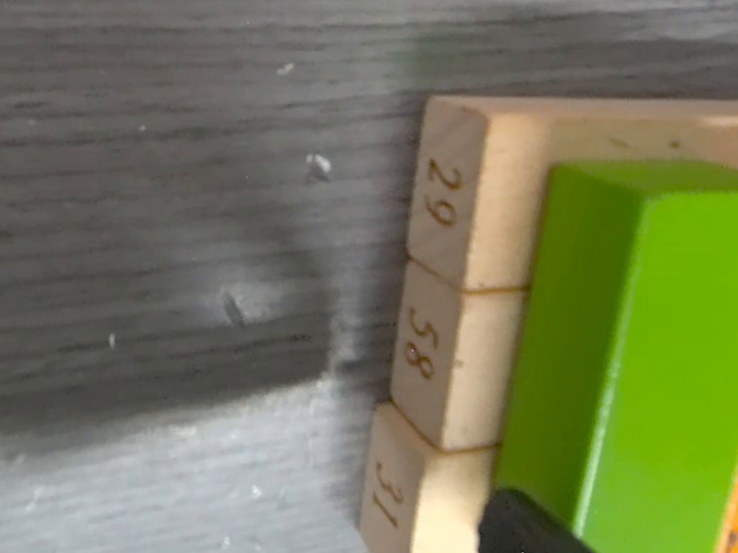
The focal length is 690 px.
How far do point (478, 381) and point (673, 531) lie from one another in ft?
0.11

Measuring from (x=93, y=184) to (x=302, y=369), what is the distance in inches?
1.84

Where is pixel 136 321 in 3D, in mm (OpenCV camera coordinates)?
(-34, 7, 99)

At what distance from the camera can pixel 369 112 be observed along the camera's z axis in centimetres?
10.7

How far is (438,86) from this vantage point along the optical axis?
112mm

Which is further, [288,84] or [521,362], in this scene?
[521,362]

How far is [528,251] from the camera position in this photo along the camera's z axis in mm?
113

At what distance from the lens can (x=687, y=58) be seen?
0.447 ft

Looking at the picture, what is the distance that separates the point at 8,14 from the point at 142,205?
3.1 cm

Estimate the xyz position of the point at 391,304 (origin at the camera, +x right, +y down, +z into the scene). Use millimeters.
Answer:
(2, 4, 123)

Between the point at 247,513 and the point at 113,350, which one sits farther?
the point at 247,513

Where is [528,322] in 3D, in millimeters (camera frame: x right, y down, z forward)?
(21, 5, 117)

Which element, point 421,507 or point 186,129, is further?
point 421,507

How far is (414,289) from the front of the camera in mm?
120

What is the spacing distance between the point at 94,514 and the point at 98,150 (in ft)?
0.18

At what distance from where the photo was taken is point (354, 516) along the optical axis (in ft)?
0.45

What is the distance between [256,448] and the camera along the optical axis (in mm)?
119

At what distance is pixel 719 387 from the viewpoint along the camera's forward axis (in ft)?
0.39

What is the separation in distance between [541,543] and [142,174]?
63 millimetres

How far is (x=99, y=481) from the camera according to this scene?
10.6 centimetres

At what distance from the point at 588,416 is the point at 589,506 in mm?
12
